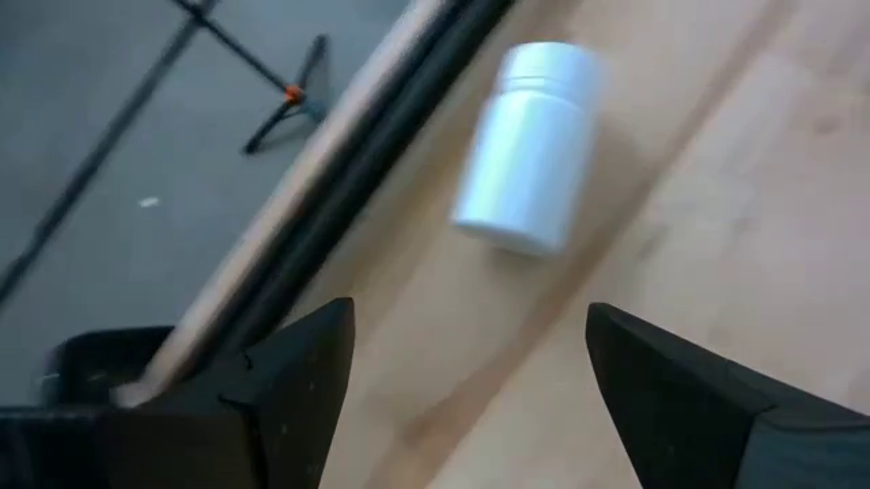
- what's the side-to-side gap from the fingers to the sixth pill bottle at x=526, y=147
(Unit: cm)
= 1.9 right
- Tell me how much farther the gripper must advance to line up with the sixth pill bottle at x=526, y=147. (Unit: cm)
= 5.4
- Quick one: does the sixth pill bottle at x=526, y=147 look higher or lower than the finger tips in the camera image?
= higher
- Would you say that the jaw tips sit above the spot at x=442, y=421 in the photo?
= yes
